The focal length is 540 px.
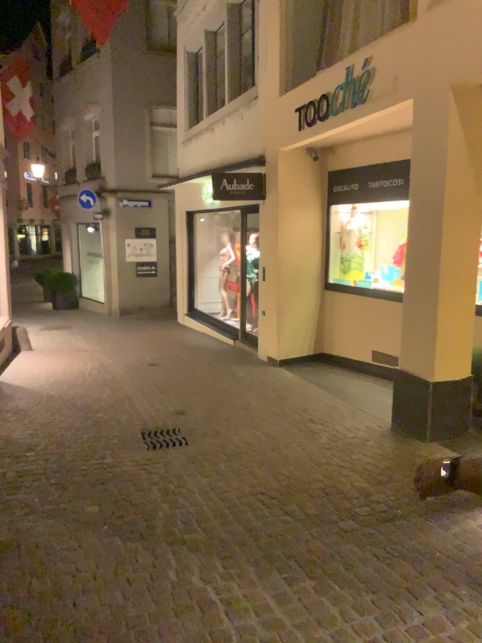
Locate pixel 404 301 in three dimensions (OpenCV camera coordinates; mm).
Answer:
(1369, -108, 4496)

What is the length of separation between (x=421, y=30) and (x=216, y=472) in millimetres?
3657

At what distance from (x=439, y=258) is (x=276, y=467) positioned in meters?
1.97

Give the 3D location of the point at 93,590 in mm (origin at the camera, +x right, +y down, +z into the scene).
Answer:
(-676, 1268, 2479)

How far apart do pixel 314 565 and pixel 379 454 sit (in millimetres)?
1549

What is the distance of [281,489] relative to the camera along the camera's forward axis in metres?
3.53

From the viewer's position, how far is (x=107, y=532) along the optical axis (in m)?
3.00

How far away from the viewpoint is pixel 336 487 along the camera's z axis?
3541mm

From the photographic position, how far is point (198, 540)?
2.93 meters

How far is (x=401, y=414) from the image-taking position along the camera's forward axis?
4523mm

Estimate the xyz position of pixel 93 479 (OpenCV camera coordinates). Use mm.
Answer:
(-1015, 1140, 3719)

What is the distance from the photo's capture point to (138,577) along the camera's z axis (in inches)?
102

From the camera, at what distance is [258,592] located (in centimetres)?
249

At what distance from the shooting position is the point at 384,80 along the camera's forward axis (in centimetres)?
452

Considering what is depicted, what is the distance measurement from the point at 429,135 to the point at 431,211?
569mm

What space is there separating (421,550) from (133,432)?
272 centimetres

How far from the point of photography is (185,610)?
236cm

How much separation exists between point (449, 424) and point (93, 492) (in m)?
2.77
